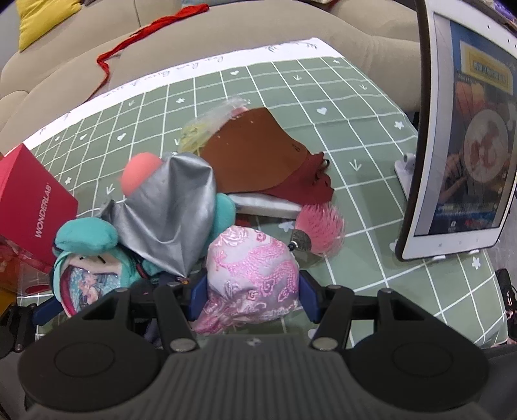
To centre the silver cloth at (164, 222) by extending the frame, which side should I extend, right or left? left
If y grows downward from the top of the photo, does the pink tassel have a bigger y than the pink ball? yes
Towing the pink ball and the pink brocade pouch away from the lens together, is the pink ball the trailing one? no
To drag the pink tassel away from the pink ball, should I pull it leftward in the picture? no
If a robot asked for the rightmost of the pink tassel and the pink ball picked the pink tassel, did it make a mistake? no
